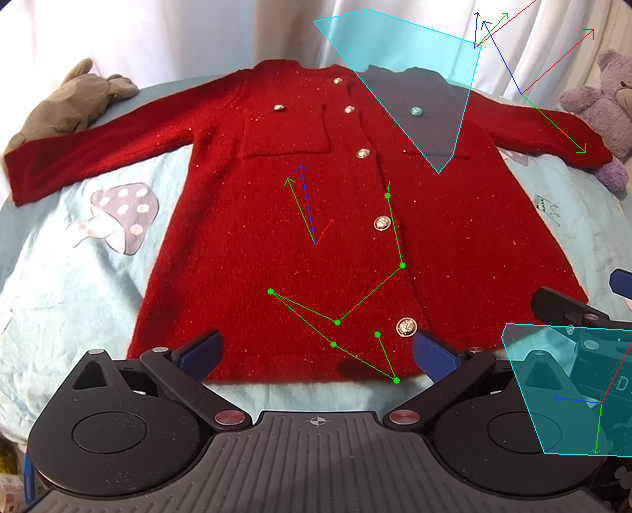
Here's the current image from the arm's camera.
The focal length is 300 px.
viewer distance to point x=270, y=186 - 32.6 cm
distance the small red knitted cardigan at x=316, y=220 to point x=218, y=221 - 10.3 cm
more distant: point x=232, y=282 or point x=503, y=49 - Point x=503, y=49
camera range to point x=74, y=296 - 24.7 cm
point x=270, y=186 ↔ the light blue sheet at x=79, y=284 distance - 25.4 cm
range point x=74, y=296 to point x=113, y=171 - 20.7 cm
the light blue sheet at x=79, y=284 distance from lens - 25.4 cm
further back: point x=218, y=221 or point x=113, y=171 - Point x=113, y=171
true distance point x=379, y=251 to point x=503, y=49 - 70.0 cm
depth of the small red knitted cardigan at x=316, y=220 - 30.3 cm
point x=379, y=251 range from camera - 28.3 cm
